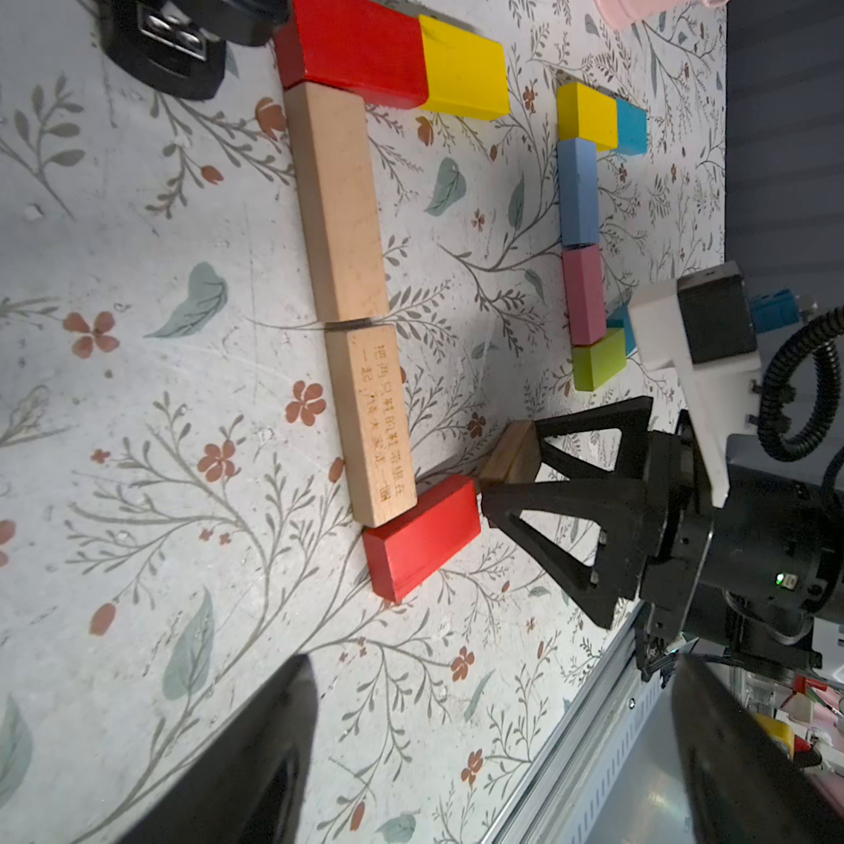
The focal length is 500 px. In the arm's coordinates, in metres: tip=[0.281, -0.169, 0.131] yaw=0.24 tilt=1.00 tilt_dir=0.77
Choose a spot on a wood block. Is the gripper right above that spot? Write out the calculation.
Wood block: at (322, 109)
Spot straight below the gripper: (212, 554)
Gap right in the picture: about 0.030 m
Gap up in the picture: about 0.140 m
Picture right, in the arm's axes = (cos(yaw), sin(yaw)) = (cos(0.24), sin(0.24)) = (0.971, 0.238)
Picture up, in the arm's axes = (-sin(yaw), cos(yaw)) = (-0.238, 0.971)
Move = gap right * picture right + gap up * picture up = 0.030 * (0.971, 0.238) + 0.140 * (-0.238, 0.971) = (-0.004, 0.143) m
Target = tip + move = (0.281, -0.169) + (-0.004, 0.143) = (0.277, -0.026) m
Distance to move = sqrt((-0.004)^2 + 0.143^2) = 0.143 m
Lined up (within 0.02 m)? 0.143 >= 0.02, so no
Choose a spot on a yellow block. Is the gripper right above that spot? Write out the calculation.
Yellow block: at (465, 66)
Spot straight below the gripper: (212, 554)
Gap right in the picture: about 0.102 m
Gap up in the picture: about 0.185 m
Picture right, in the arm's axes = (cos(yaw), sin(yaw)) = (cos(0.24), sin(0.24)) = (0.971, 0.238)
Picture up, in the arm's axes = (-sin(yaw), cos(yaw)) = (-0.238, 0.971)
Move = gap right * picture right + gap up * picture up = 0.102 * (0.971, 0.238) + 0.185 * (-0.238, 0.971) = (0.055, 0.204) m
Target = tip + move = (0.281, -0.169) + (0.055, 0.204) = (0.336, 0.035) m
Distance to move = sqrt(0.055^2 + 0.204^2) = 0.211 m
Lined up (within 0.02 m)? 0.211 >= 0.02, so no
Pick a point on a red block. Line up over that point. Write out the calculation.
Red block: at (351, 45)
Spot straight below the gripper: (212, 554)
Gap right in the picture: about 0.041 m
Gap up in the picture: about 0.165 m
Picture right, in the arm's axes = (cos(yaw), sin(yaw)) = (cos(0.24), sin(0.24)) = (0.971, 0.238)
Picture up, in the arm's axes = (-sin(yaw), cos(yaw)) = (-0.238, 0.971)
Move = gap right * picture right + gap up * picture up = 0.041 * (0.971, 0.238) + 0.165 * (-0.238, 0.971) = (0.001, 0.170) m
Target = tip + move = (0.281, -0.169) + (0.001, 0.170) = (0.282, 0.001) m
Distance to move = sqrt(0.001^2 + 0.170^2) = 0.170 m
Lined up already (within 0.02 m)? 0.170 >= 0.02, so no
